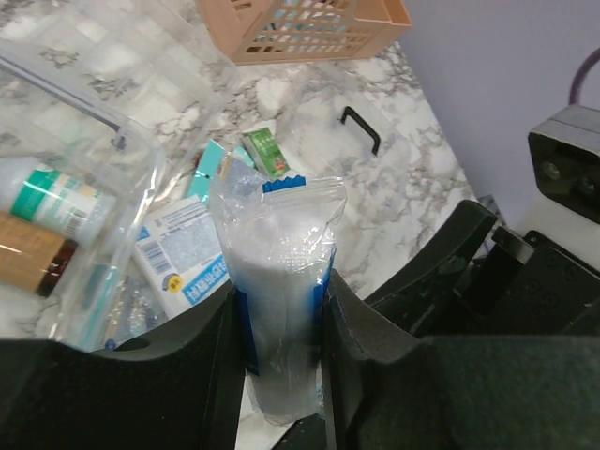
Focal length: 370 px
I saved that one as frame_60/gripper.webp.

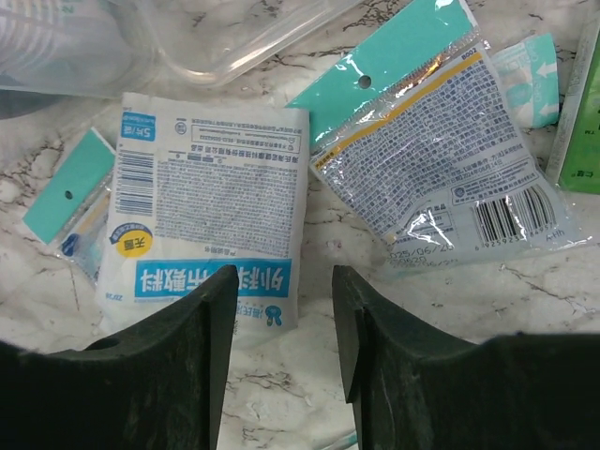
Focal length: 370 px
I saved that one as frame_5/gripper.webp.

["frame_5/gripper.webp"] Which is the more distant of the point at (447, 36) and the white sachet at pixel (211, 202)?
the white sachet at pixel (211, 202)
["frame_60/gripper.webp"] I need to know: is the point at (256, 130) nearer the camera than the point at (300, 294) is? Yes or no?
no
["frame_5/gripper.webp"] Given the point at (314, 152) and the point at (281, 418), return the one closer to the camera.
the point at (314, 152)
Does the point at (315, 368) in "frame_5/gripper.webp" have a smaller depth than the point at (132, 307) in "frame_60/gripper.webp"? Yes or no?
yes
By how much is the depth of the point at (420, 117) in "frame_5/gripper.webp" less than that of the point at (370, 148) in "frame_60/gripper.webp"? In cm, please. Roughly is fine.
45 cm
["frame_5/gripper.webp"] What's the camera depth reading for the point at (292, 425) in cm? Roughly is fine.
20 cm
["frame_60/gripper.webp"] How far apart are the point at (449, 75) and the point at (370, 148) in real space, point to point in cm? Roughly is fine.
30 cm
